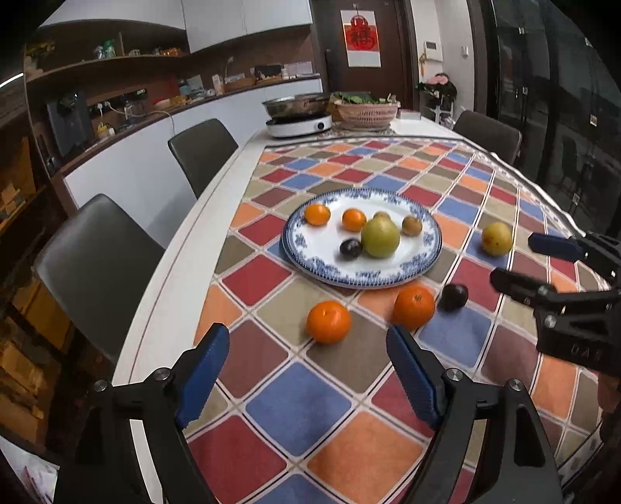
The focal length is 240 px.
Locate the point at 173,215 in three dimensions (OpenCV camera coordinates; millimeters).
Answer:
(-703, -254, 1094)

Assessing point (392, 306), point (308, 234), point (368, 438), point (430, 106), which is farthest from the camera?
point (430, 106)

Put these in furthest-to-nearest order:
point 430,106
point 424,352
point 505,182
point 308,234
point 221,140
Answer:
1. point 430,106
2. point 221,140
3. point 505,182
4. point 308,234
5. point 424,352

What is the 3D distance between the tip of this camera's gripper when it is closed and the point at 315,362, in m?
0.09

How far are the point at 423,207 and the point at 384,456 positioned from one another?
33.3 cm

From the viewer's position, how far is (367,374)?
18.9 centimetres

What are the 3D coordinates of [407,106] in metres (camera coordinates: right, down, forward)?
(1.030, -1.629, 1.911)

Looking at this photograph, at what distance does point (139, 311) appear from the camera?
0.898 ft

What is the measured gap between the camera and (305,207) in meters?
0.37

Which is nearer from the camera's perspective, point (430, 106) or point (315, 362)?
point (315, 362)

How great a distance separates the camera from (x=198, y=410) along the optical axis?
6.9 centimetres

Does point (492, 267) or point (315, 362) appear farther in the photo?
point (492, 267)

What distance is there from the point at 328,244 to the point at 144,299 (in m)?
0.28

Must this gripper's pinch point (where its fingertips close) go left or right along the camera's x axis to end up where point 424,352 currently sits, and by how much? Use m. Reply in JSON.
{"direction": "right", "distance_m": 0.048}

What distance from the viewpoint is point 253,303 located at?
0.866 ft

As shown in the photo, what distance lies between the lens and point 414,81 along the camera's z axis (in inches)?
64.32

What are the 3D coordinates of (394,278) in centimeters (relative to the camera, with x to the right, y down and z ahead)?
(9.3, 1.6, 24.6)

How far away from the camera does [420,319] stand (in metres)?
0.20

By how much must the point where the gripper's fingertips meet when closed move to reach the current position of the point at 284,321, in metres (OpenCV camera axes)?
(-0.024, 0.025, 0.111)

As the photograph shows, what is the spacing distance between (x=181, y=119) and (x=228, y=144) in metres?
0.55

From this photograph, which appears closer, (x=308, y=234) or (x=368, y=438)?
(x=368, y=438)

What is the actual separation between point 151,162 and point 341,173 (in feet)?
3.15

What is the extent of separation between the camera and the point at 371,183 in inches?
17.06

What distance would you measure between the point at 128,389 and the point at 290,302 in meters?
0.20

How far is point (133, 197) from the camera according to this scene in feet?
2.60

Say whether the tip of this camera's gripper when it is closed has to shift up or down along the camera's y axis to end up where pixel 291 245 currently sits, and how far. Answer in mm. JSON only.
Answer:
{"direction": "up", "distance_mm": 58}

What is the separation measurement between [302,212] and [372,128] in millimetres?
600
